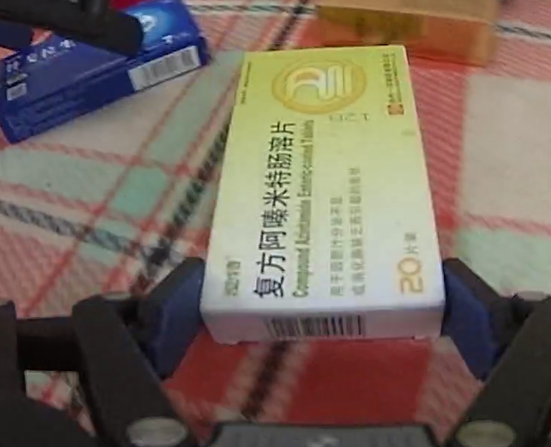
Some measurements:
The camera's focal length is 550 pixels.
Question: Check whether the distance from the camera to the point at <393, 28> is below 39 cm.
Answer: yes

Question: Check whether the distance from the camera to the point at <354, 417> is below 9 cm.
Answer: no

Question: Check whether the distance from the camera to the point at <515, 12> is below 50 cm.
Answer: yes

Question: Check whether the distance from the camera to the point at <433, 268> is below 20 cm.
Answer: yes

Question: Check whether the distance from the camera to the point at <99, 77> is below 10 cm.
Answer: no

